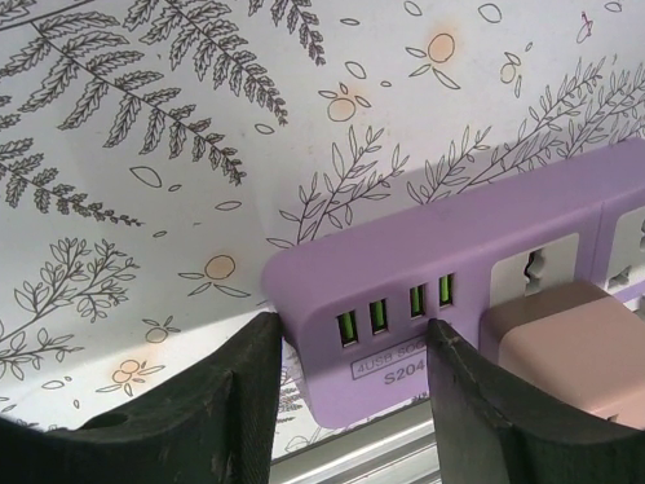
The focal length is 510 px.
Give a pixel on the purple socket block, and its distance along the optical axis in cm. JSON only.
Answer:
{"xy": [456, 242], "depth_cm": 14.3}

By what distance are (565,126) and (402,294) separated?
9.1cm

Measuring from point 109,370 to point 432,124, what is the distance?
0.12 metres

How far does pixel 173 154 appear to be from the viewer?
130mm

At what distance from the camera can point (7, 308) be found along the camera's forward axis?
0.431 ft

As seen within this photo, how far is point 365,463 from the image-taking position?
0.22 meters

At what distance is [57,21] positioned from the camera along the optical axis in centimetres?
11.0

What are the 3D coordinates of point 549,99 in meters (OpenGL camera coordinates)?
(0.076, 0.047, -0.166)

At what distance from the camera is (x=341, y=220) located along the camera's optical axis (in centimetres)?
15.6

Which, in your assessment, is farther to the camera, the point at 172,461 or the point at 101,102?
the point at 101,102

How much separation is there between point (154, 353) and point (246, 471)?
0.06m

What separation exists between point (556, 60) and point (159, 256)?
0.14 meters

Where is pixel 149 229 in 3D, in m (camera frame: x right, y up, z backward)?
(-0.046, 0.003, -0.136)

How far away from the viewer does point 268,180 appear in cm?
14.2

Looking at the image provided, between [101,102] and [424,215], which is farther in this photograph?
[424,215]

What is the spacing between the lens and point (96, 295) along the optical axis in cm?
13.8

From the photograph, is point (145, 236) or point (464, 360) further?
point (145, 236)

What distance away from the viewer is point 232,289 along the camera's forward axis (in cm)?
15.3
